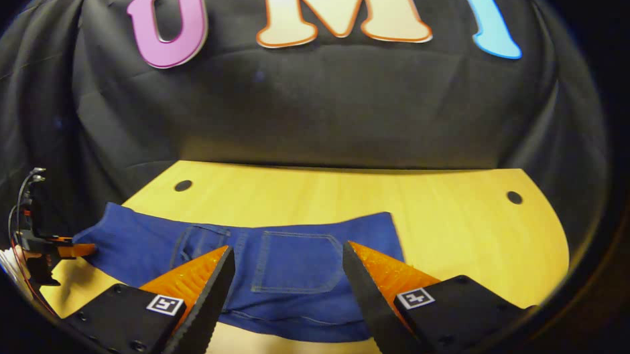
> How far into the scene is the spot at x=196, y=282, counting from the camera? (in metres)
0.09
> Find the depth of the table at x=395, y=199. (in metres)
0.45
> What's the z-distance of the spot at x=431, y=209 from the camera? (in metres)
0.40
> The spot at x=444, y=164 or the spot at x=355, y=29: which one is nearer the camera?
spot at x=355, y=29
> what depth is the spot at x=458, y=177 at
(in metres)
0.48
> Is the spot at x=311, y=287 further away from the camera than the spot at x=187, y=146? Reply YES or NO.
NO
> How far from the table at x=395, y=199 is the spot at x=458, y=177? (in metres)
0.21
